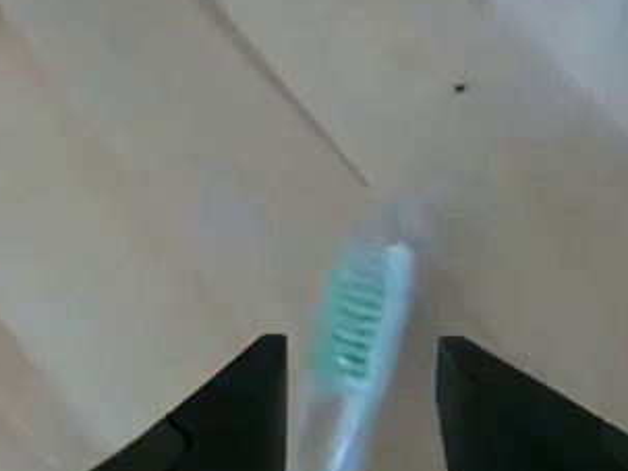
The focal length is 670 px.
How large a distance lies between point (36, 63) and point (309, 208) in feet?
0.259

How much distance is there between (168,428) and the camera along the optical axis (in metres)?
0.072

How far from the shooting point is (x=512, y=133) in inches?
5.25

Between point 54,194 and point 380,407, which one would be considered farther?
point 54,194

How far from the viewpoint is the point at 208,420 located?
7.4 cm

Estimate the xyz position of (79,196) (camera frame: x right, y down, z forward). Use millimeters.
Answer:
(-57, -10, 161)

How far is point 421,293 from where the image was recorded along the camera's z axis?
13.9cm

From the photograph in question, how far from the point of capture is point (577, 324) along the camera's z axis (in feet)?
0.429

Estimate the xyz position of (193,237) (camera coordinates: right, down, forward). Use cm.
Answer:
(-2.8, 0.0, 15.3)

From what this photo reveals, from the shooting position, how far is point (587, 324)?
13.0 centimetres

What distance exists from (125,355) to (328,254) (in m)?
0.056

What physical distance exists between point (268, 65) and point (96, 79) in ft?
0.143

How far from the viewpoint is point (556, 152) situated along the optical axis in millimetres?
131

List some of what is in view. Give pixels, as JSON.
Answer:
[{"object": "clear wrapper", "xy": [355, 333]}]

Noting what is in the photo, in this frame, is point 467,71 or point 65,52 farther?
point 65,52

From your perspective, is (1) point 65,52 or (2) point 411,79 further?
(1) point 65,52

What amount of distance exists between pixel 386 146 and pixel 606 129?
0.042 meters

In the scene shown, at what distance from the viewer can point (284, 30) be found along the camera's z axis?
0.146 meters
